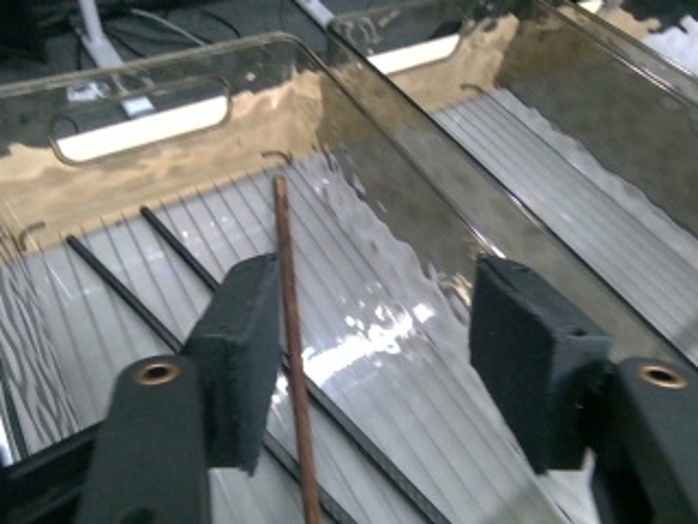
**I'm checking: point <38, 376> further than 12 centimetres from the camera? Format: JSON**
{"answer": true}

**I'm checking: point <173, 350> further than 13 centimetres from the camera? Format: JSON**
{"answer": true}

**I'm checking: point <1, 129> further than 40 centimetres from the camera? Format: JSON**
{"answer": false}

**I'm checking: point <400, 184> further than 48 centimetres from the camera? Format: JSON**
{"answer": false}

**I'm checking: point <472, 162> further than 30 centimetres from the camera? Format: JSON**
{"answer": false}

